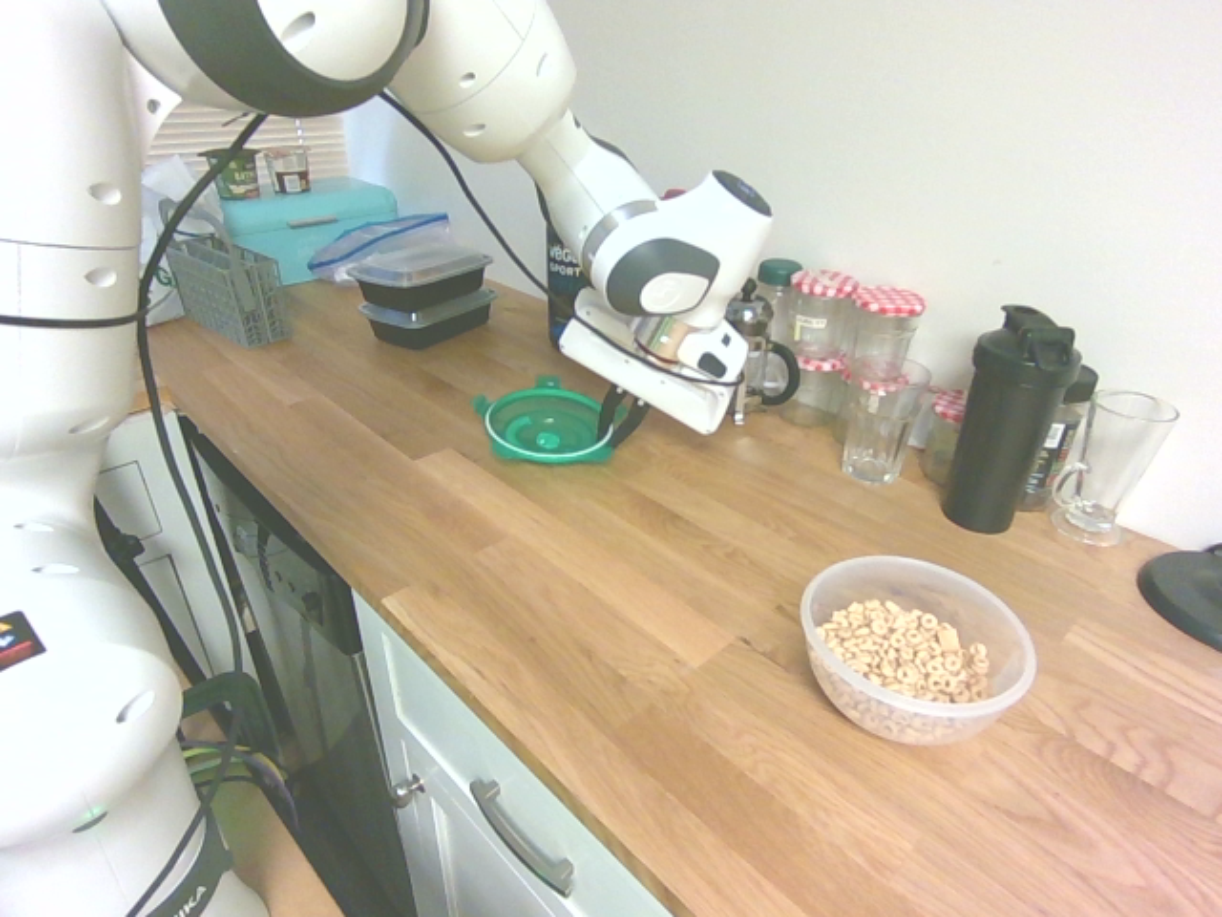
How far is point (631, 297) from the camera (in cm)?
64.1
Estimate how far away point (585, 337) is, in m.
0.809
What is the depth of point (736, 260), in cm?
68.3
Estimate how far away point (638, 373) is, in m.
0.808
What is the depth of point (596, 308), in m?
0.784
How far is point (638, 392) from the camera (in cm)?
82.1
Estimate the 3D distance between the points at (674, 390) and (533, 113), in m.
0.390
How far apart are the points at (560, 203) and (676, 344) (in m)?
0.176
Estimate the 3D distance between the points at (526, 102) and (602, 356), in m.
0.383
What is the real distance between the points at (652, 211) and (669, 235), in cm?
3.0
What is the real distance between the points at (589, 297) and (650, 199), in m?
0.166
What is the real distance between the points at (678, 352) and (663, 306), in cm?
9.5
